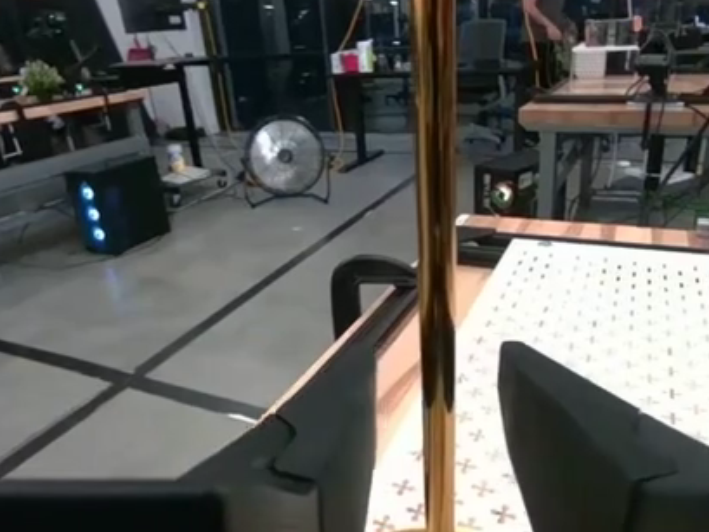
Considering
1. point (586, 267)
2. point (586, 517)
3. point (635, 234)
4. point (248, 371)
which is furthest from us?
point (248, 371)

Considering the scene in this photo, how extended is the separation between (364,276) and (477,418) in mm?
413

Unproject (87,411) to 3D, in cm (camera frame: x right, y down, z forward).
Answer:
(-92.0, 50.5, 198.8)

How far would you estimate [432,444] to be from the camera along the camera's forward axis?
0.345 feet

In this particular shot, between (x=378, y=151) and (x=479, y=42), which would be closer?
(x=479, y=42)

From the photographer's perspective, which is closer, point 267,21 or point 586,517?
point 586,517

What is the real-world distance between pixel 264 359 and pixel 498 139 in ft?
11.724

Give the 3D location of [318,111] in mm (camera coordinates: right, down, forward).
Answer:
(-322, -1403, 5163)

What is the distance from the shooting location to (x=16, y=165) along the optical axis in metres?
3.384

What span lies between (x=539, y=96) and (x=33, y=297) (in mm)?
2604

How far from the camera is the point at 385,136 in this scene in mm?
5176

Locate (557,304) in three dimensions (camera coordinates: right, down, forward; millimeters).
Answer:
(106, 20, 285)

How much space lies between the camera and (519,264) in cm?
33.6

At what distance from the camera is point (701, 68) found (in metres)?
2.312

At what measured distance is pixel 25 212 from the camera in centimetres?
355.7

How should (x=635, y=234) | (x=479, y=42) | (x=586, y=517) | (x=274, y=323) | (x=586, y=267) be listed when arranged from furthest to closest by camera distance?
(x=479, y=42)
(x=274, y=323)
(x=635, y=234)
(x=586, y=267)
(x=586, y=517)

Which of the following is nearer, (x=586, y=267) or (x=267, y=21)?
(x=586, y=267)

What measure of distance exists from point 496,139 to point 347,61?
1.496 metres

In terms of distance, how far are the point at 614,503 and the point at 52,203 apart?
13.620ft

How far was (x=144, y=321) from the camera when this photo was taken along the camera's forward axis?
8.467ft

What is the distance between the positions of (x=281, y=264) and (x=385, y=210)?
1.005 metres

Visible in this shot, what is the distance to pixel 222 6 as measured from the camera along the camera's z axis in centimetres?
507.5

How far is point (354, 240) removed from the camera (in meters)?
3.289
